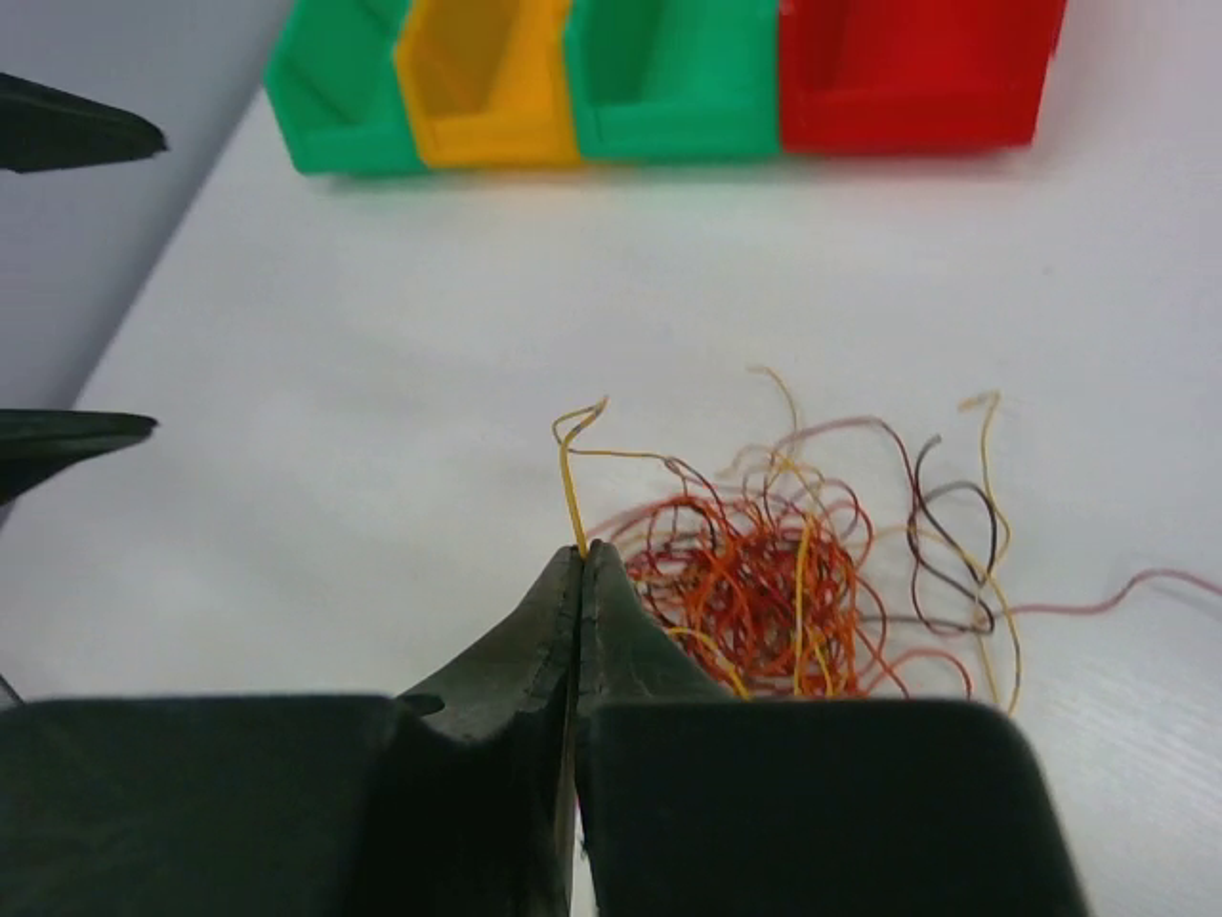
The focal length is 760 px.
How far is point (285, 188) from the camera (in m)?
0.598
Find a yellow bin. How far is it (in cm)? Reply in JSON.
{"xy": [478, 62], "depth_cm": 51.7}
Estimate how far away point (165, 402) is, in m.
0.575
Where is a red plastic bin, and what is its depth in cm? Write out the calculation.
Pixel: (957, 100)
Endpoints: (781, 77), (1043, 77)
Span in the image = 1043 - 781 = 262 px
Physical span ≈ 11.7 cm
Distance from the camera = focal length × physical span / span in the image = 760 × 11.7 / 262 = 33.9 cm
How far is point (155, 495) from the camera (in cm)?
54.8
